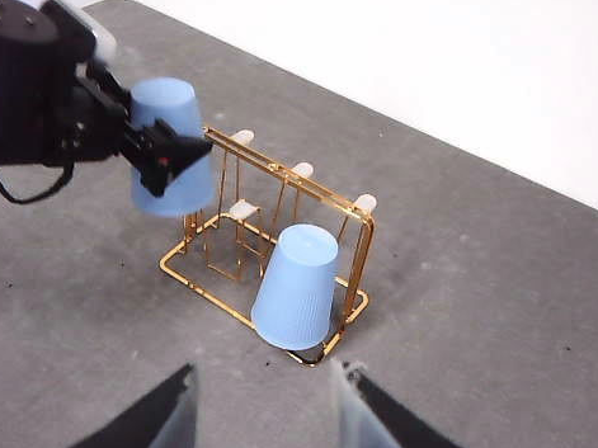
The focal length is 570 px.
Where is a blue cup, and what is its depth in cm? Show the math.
Location: (290, 312)
Opposite edges: (286, 348), (302, 224)
Apparent size = √((302 − 286)² + (348 − 224)²) = 125 px
Physical size ≈ 12.2 cm
Distance from the camera = focal length × physical size / apparent size = 570 × 12.2 / 125 = 55.6 cm
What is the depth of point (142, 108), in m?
0.448
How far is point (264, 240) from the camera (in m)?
0.720
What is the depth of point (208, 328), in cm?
62.3
